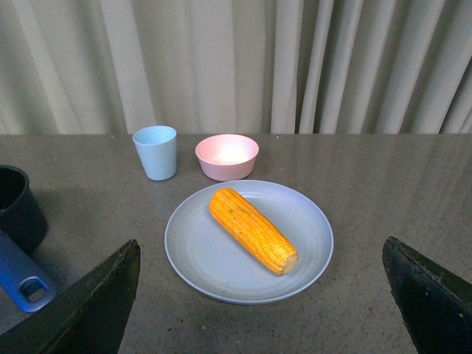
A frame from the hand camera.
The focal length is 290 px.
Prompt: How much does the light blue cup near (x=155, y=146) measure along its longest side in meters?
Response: 0.102 m

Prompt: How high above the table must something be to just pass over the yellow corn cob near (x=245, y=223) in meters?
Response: 0.052 m

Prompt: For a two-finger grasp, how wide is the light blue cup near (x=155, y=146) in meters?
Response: 0.066 m

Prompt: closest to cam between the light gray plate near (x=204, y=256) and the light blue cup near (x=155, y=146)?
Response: the light gray plate

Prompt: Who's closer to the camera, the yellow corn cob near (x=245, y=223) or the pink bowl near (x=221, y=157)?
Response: the yellow corn cob

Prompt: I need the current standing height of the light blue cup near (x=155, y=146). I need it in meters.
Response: 0.081 m

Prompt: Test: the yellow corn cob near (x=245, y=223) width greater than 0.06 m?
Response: no

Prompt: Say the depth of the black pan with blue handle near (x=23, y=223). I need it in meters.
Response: 0.382 m

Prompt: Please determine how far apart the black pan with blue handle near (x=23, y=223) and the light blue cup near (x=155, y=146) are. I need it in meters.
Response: 0.216 m

